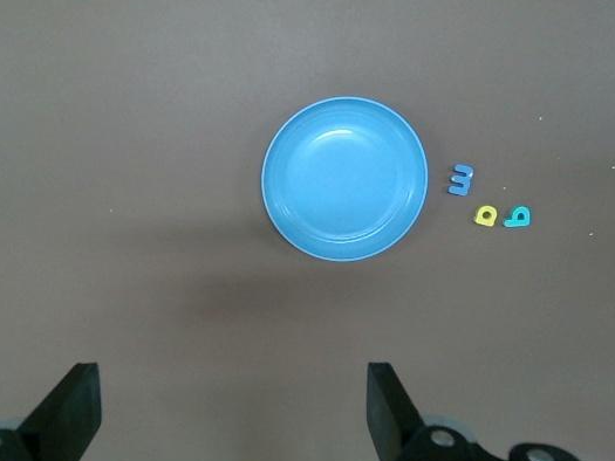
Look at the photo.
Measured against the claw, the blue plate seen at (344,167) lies right.
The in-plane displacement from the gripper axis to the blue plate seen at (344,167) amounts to 4.3 in right and 2.7 in up.
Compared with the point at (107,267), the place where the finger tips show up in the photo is lower.
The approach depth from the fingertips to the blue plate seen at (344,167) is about 15.7 in.
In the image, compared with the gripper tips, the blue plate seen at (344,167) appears higher.
